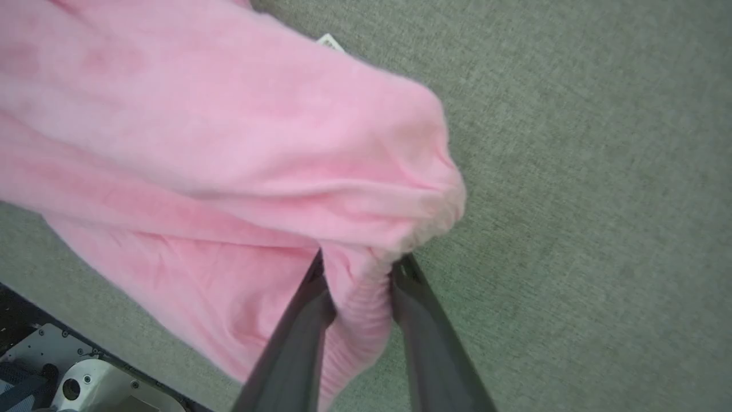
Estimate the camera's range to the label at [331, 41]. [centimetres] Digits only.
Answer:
11.4
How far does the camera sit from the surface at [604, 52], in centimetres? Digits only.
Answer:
11.5
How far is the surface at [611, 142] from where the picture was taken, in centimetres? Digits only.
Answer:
11.7
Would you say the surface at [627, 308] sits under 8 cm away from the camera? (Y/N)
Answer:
N
